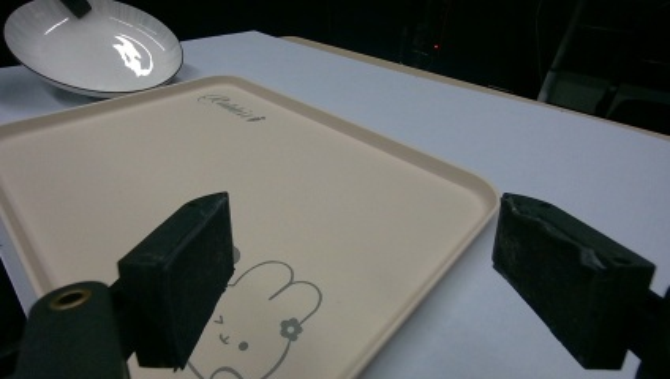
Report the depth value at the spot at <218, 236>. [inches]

3.3 in.

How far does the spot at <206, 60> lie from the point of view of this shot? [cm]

57.6 cm.

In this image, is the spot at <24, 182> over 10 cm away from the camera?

Yes.

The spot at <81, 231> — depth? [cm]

22.5 cm.

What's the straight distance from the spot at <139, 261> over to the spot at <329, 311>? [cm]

13.4 cm.

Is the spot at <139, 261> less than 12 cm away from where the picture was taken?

Yes.

